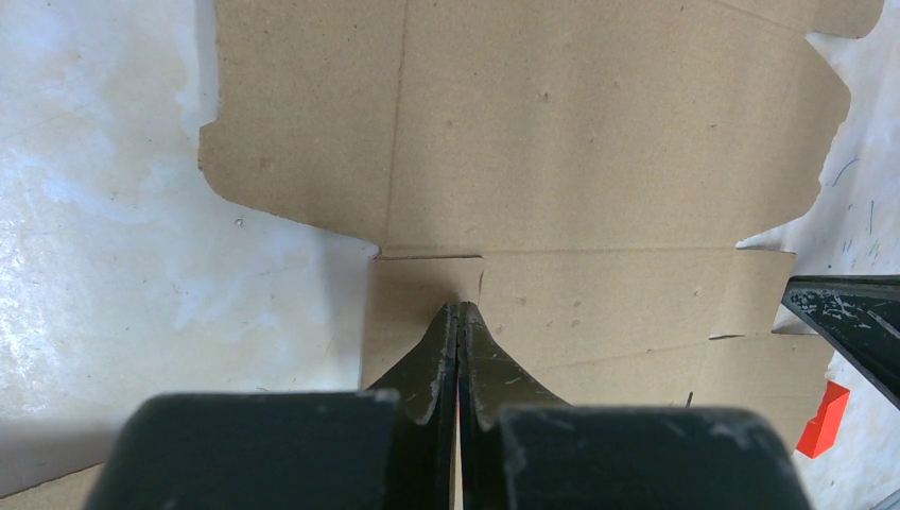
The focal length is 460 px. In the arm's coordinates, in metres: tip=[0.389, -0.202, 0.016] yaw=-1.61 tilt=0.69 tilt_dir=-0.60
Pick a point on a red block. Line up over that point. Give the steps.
Red block: at (819, 432)
Spot straight below the gripper: (451, 308)
Error right in the picture ≈ 0.274 m
Error up in the picture ≈ -0.143 m
Picture right, in the arm's axes = (cos(yaw), sin(yaw)) = (cos(-1.61), sin(-1.61)) = (-0.039, -0.999)
Picture up, in the arm's axes = (-sin(yaw), cos(yaw)) = (0.999, -0.039)
Move = error right × picture right + error up × picture up = 0.274 × (-0.039, -0.999) + (-0.143) × (0.999, -0.039) = (-0.154, -0.268) m
Target = tip + move = (0.389, -0.202) + (-0.154, -0.268) = (0.235, -0.470) m
Length of the move = √((-0.154)² + (-0.268)²) = 0.309 m
Already lined up (within 0.02 m)? 0.309 ≥ 0.02, so no
